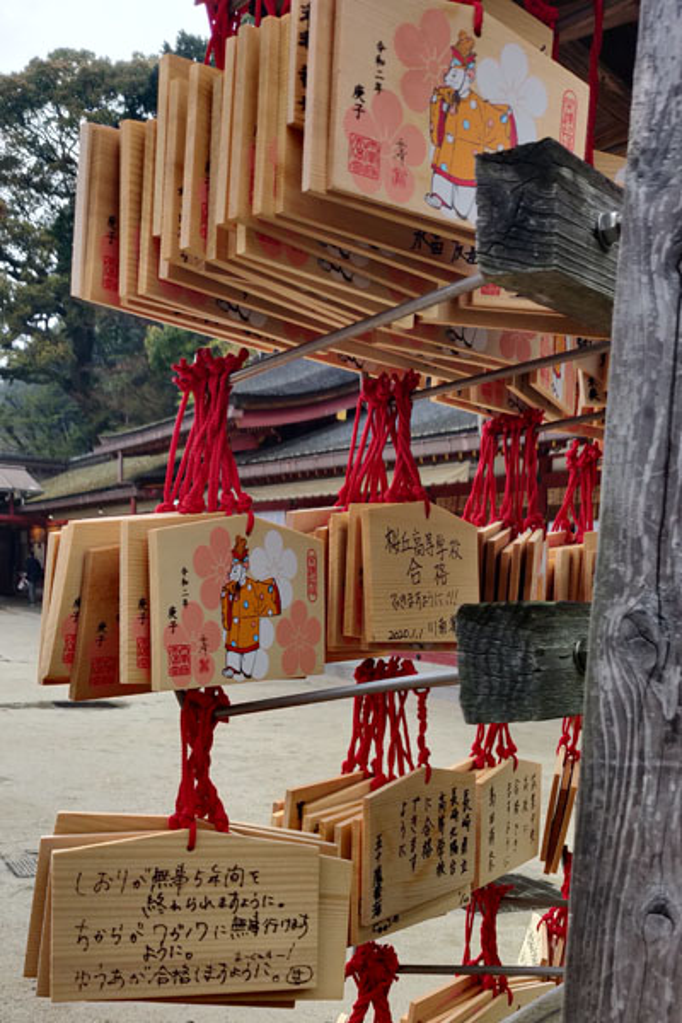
What does the wooden ema plaque at column 147, row 824 measure lengthwise? Report lengths in metres.
About 0.145 m.

So how far away from us is the wooden ema plaque at column 147, row 824 in this picture? Report lengths in metres.
About 0.689 m.

